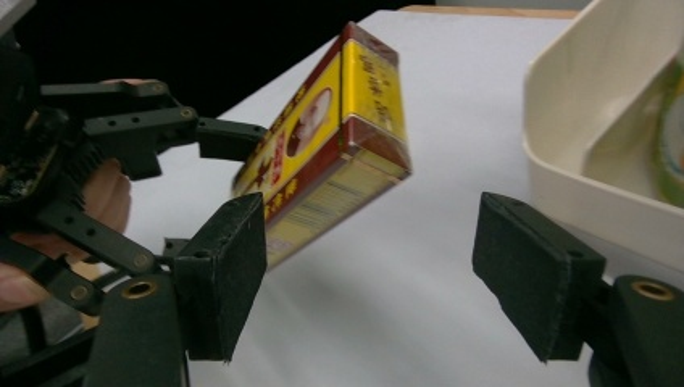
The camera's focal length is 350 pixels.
Checking: how far is point column 507, row 52 from my camera right now? Give it in cm.
Approximately 35.4 centimetres

What's the depth to point column 420, row 163? Give it in cm.
Approximately 28.2 centimetres

Guess how far point column 399, row 331 is from the lens. Give it in cm.
Approximately 19.3 centimetres

What distance is there between point column 399, row 331 and point column 507, row 52? Give it in cm.
Approximately 30.5 centimetres

Distance from point column 258, row 166 to point column 605, row 144? Give it in cm.
Approximately 17.0 centimetres

Need depth of point column 121, row 144 from the camera. Give it in cm.
Approximately 17.1 centimetres

